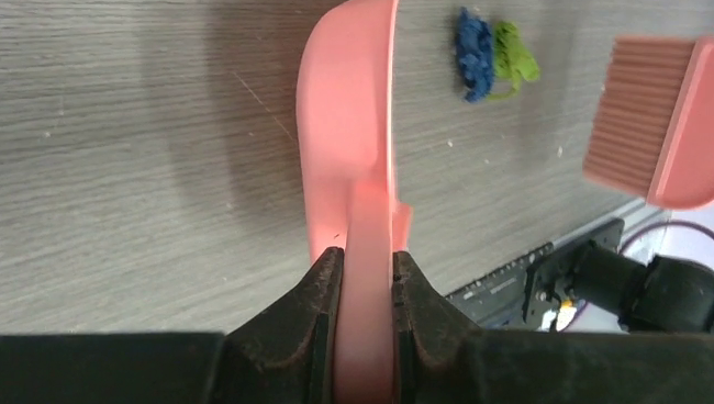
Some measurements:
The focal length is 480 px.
Input: Find the depth of pixel [561, 93].
a. 29.3 inches
b. 104.7 inches
c. 55.4 inches
d. 15.5 inches
Output: d.
Input: Please report the distance between the lens and pixel [111, 146].
a. 7.4 inches
b. 4.3 inches
c. 13.0 inches
Output: a.
Input: Okay, pixel [324, 374] versus pixel [624, 110]: which one's closer to the camera?
a. pixel [624, 110]
b. pixel [324, 374]
Output: b.
Input: What's the camera's distance to pixel [350, 38]?
a. 12.8 inches
b. 3.0 inches
c. 1.4 inches
d. 6.2 inches
Output: d.
Input: What depth does the camera see pixel [420, 245] at?
a. 75.9 inches
b. 23.8 inches
c. 42.5 inches
d. 13.3 inches
Output: d.
Input: Work out how far pixel [497, 237] is from the camera's viewpoint.
a. 26.1 inches
b. 43.1 inches
c. 15.8 inches
Output: c.
